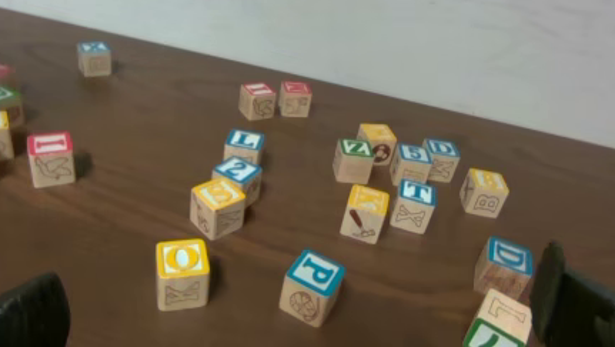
From the look of it, the surface at column 564, row 126 is 0.60 metres from the camera.
When the surface at column 594, row 182 and the surface at column 268, row 170 are compared by distance to the camera, the closer is the surface at column 268, row 170.
Looking through the camera, the surface at column 310, row 163 is about 0.45 metres away.
The 3D distance between the surface at column 310, row 163 and the surface at column 564, row 126 comes to 0.36 metres.
Seen from the camera, the surface at column 9, row 99 lies at a depth of 0.39 metres.
